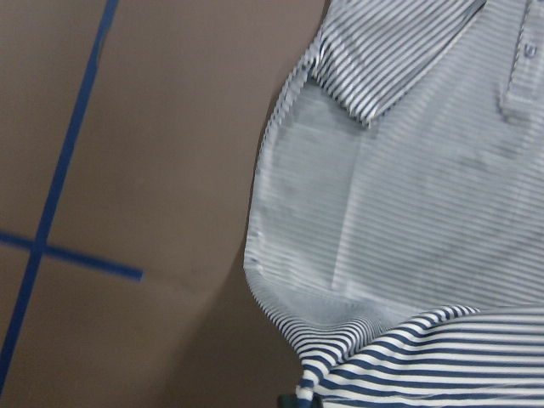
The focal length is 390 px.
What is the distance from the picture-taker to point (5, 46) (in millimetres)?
342

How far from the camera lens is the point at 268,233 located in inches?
14.09

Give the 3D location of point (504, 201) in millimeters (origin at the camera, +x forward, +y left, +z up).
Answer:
(365, -216, 4)

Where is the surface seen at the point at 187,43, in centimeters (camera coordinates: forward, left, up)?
(35.2, 7.5, 14.4)

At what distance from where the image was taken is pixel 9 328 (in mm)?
344

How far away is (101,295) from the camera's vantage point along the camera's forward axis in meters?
0.35

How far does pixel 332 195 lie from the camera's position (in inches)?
14.19

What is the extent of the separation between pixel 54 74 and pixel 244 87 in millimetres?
166

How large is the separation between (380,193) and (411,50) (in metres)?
0.13

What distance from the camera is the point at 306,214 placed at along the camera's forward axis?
359 millimetres

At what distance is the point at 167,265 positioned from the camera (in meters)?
0.35

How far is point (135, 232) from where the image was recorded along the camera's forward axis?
351 millimetres

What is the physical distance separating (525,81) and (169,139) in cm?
33.5

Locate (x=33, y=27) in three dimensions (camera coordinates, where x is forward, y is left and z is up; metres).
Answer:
(0.344, 0.209, 0.156)

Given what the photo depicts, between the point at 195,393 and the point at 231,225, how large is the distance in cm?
15.5

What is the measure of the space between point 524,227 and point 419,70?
6.89 inches

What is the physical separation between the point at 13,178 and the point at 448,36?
1.349 ft

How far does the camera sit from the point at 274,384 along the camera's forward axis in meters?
0.36
